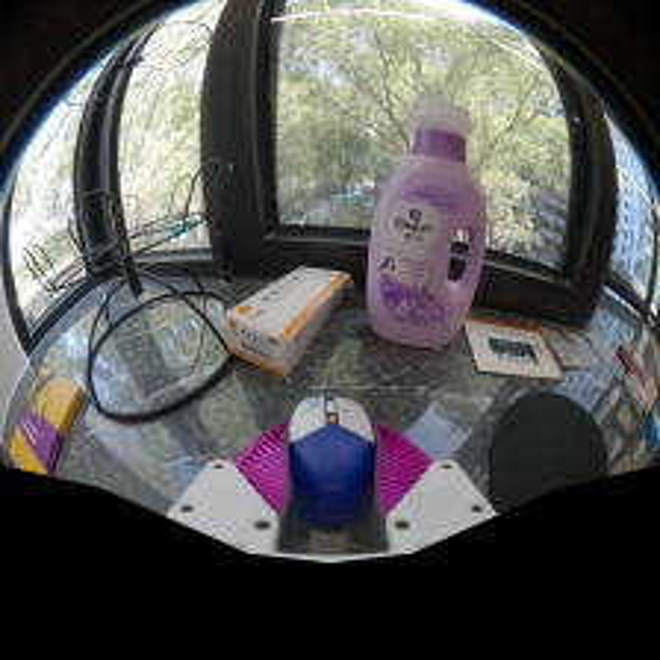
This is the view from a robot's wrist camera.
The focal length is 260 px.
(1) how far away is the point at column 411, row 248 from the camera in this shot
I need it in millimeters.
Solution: 230 mm
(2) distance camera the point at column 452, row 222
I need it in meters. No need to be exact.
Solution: 0.21 m
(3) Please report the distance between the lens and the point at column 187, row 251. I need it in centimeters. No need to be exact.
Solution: 45 cm
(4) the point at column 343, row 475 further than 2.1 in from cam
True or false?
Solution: true
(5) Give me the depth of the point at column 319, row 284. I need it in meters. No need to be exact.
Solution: 0.31 m
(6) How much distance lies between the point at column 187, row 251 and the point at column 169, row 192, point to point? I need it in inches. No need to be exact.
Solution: 5 in
